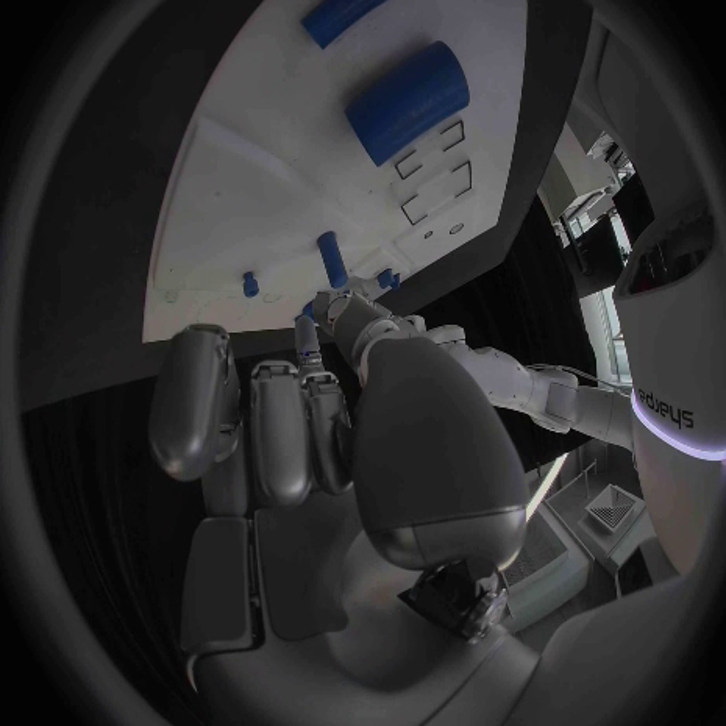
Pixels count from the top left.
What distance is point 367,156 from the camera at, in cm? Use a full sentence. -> Relative to the camera, point 367,156 sits at a depth of 12.1 centimeters.
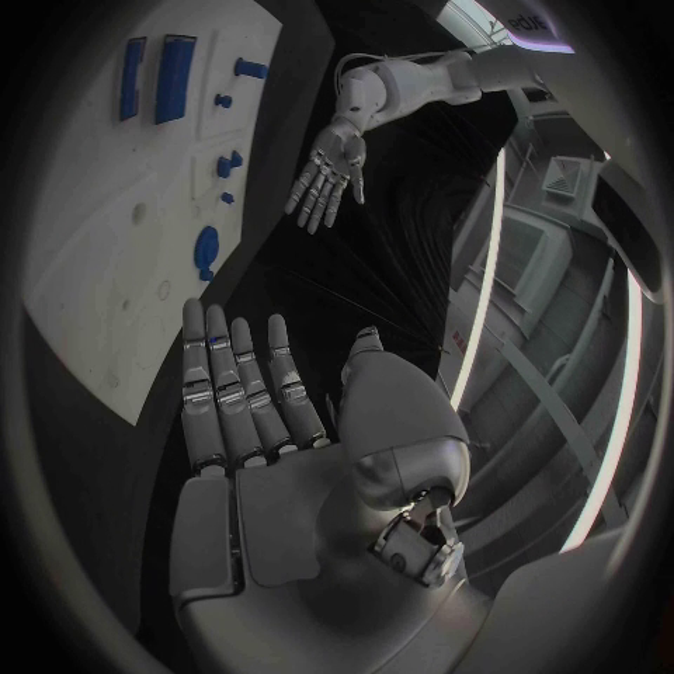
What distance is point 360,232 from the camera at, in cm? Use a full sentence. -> Relative to the camera, point 360,232 sits at a depth of 94.4 centimeters.
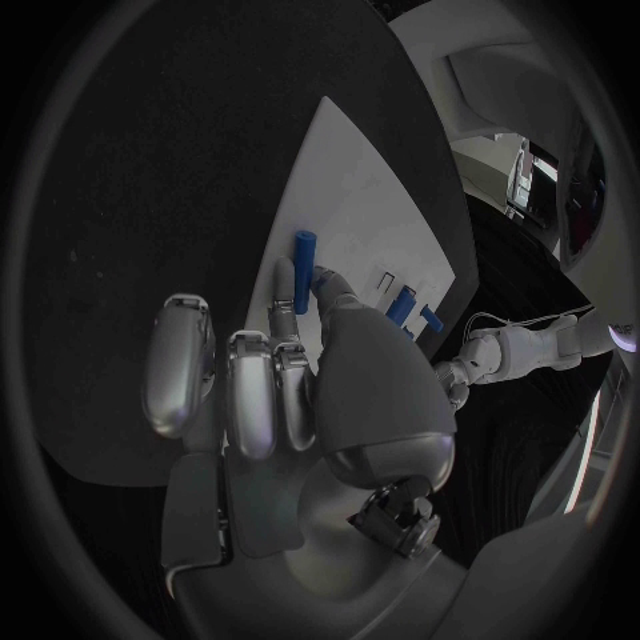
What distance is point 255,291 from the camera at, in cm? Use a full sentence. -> Relative to the camera, point 255,291 sits at a depth of 12.9 centimeters.
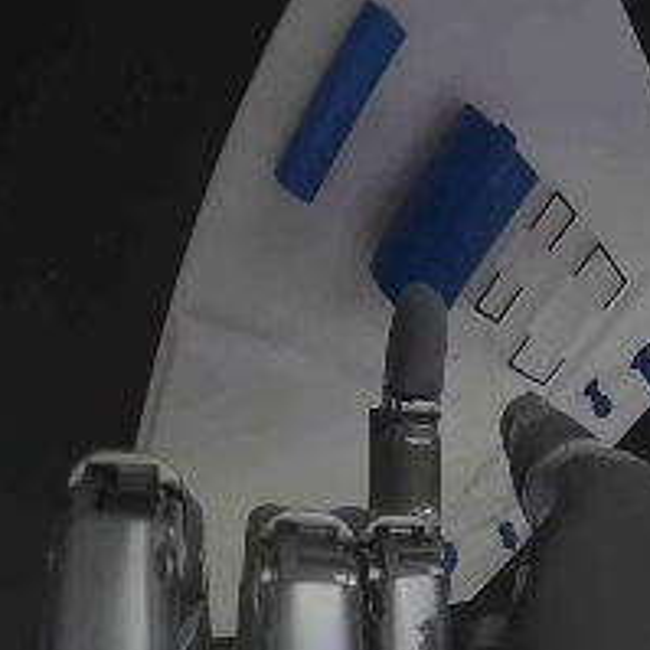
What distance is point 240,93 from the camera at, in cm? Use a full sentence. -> Relative to the camera, point 240,93 sits at a depth of 13.6 centimeters.
